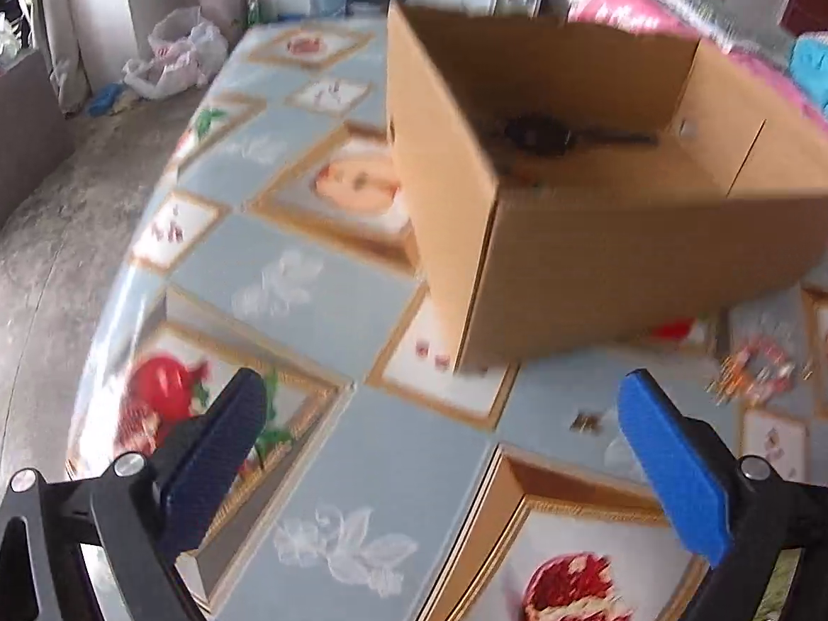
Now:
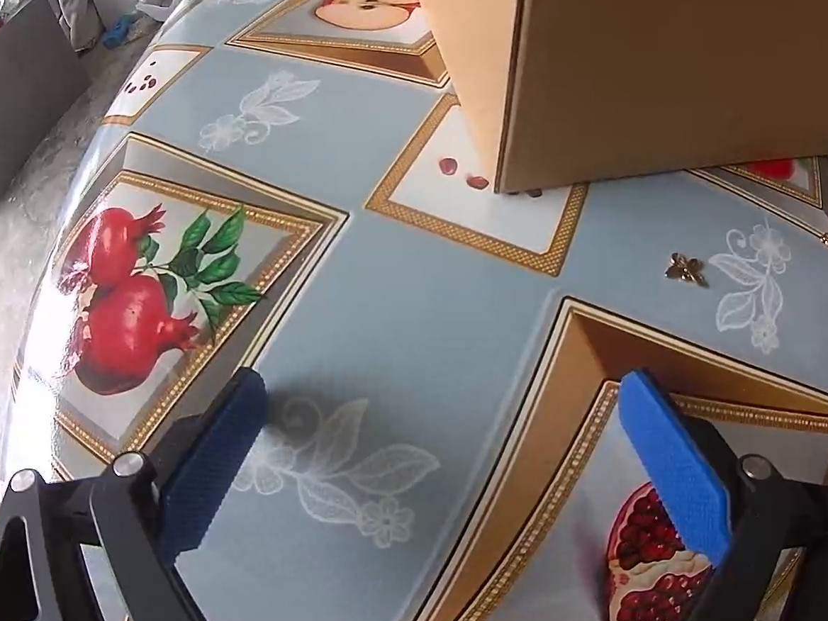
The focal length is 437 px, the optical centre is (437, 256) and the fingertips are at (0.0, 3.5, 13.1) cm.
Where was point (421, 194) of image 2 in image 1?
[404, 372]
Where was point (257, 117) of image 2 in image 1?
[277, 292]
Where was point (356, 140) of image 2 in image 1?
[356, 322]
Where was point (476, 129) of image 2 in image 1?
[443, 315]
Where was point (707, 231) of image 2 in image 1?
[607, 391]
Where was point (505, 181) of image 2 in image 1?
[462, 363]
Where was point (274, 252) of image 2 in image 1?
[302, 408]
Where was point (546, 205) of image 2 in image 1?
[489, 380]
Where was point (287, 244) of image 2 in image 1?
[311, 402]
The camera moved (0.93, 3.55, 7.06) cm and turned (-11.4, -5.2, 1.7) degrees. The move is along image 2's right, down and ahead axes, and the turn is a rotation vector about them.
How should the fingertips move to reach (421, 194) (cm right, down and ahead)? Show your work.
Same point in image 1: (404, 372)
Lens distortion: small
Corrected for the turn = (404, 372) rotated by (11.4, 5.2, -1.7) degrees = (446, 283)
Disparity in y = 283 - 194 = 89 px
Pixels from centre = 283 - 256 = 27 px
Depth = (focal length * move down - pixels from centre * move ahead) / disparity = (437 * 3.55 - 27 * 7.06) / 89 = (1551.35 - 190.62) / 89 = 1360.73 / 89 = 15.3 cm
Right of the camera = (x - centre x) * depth / focal length = (421 - 437) * 15.3 / 437 = -0.6 cm
Down from the camera = (y - centre y) * depth / focal length = (194 - 256) * 15.3 / 437 = -2.2 cm
Offset = (right, down, depth) - fingertips = (-0.6, -2.2, 15.3) - (0.0, 3.5, 13.1) = (-0.6, -5.7, 2.2) cm
If I closed now, would that point be between the fingertips? no
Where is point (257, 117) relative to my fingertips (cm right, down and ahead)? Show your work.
Same point in image 1: (277, 292)
Lens distortion: too large to triangulate
Estimated depth ≈ 17.2 cm
Right of the camera ≈ -7.8 cm
Down from the camera ≈ -6.1 cm
Offset = (right, down, depth) - fingertips = (-7.8, -6.1, 17.2) - (0.0, 3.5, 13.1) = (-7.8, -9.6, 4.1) cm
If I closed now, would that point be between the fingertips? no
